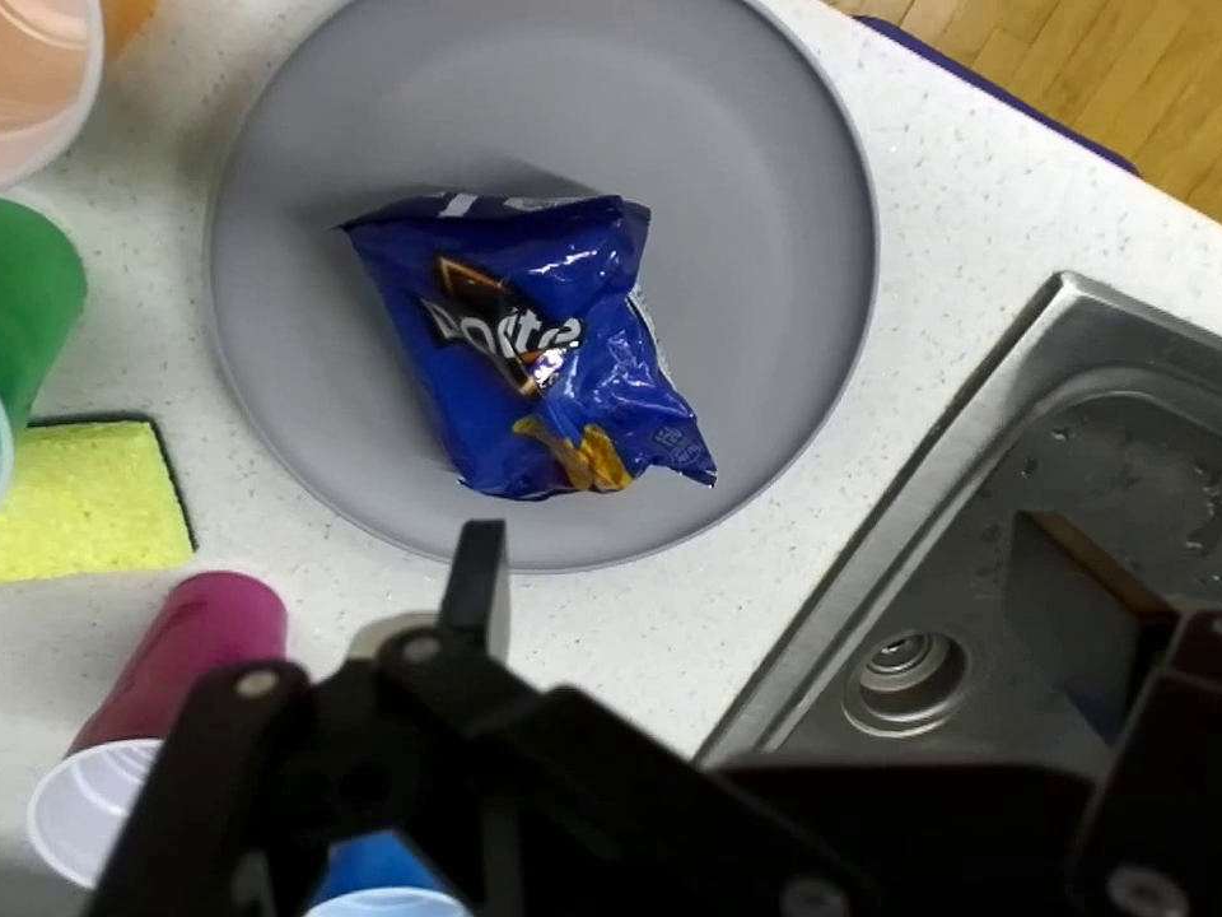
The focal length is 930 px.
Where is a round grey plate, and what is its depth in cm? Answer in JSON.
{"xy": [657, 103], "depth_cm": 34.6}
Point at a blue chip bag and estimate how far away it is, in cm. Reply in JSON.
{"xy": [504, 271], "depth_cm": 31.1}
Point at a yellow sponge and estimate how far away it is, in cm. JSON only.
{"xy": [92, 517], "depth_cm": 39.3}
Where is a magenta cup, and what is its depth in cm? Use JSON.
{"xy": [222, 619], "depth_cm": 40.8}
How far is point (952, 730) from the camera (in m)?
0.762
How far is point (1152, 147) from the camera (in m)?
1.265
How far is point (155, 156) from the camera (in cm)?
33.9
